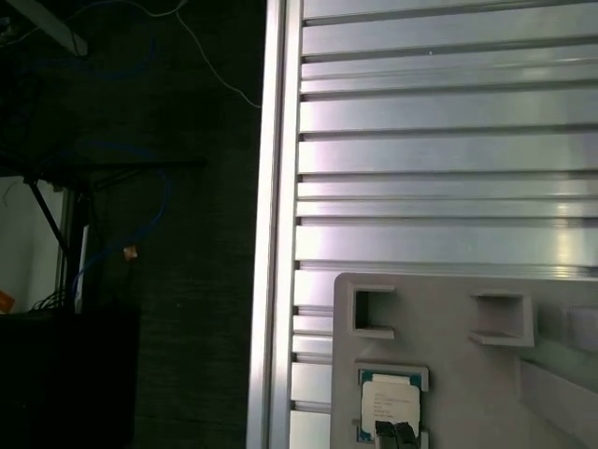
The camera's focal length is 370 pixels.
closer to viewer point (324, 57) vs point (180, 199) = point (324, 57)
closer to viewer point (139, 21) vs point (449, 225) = point (449, 225)
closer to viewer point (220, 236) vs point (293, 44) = point (293, 44)
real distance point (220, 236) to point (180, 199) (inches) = 6.7
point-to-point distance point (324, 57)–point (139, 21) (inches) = 46.9
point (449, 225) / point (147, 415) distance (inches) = 43.8
